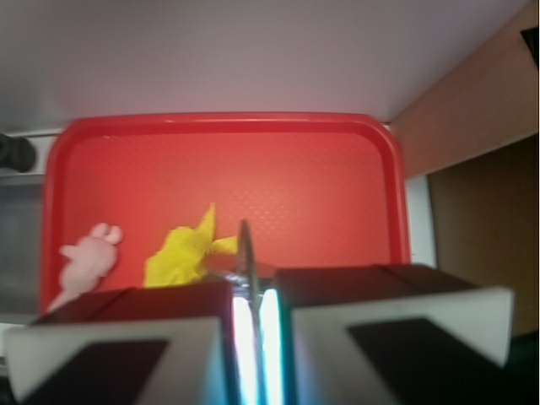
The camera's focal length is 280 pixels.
What is the true 3D distance from pixel x=508, y=91 to pixel x=369, y=67? In cm, please. -> 11.2 cm
Which is at a greater distance from the camera, pixel x=508, y=91 or pixel x=369, y=67? -> pixel x=369, y=67
If I drew a straight line from pixel x=411, y=234 to pixel x=379, y=190, how long would it be? In cm, please. -> 6.6 cm
Is pixel x=411, y=234 nearer the camera than pixel x=450, y=36, or is it the reverse? -> pixel x=450, y=36
So is pixel x=85, y=165 further from the camera than 47 cm, would you say? Return a boolean. -> false
Need depth of pixel x=379, y=190 from the camera. In cm, please. -> 33.2 cm
